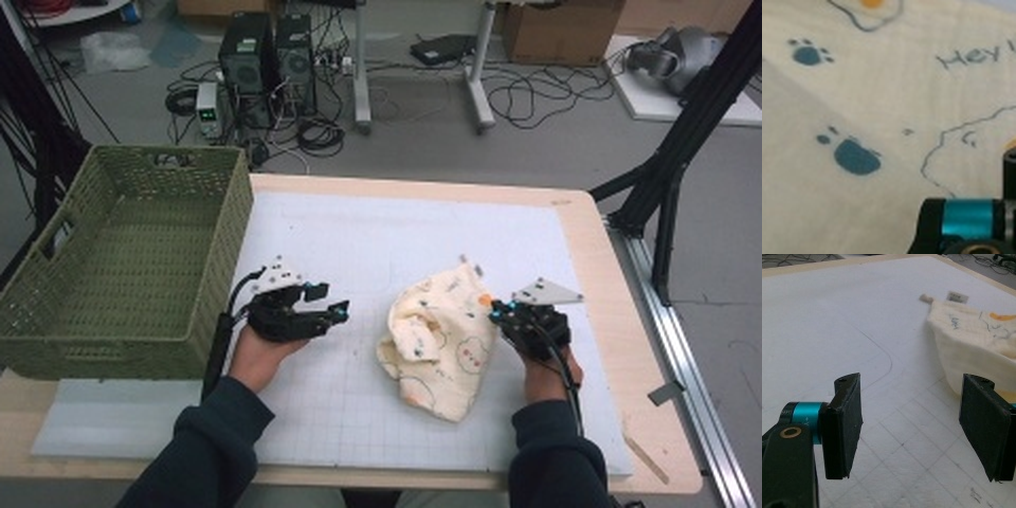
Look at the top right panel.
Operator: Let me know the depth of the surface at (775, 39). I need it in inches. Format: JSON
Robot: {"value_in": 7.8}
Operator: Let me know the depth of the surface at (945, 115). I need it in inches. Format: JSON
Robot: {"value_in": 6.6}
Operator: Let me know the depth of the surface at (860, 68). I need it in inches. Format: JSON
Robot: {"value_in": 7.4}
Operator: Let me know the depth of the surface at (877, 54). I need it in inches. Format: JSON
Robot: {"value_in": 7.6}
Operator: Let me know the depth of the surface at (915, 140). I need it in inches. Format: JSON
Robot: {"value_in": 6.4}
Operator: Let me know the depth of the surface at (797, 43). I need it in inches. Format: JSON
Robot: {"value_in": 7.8}
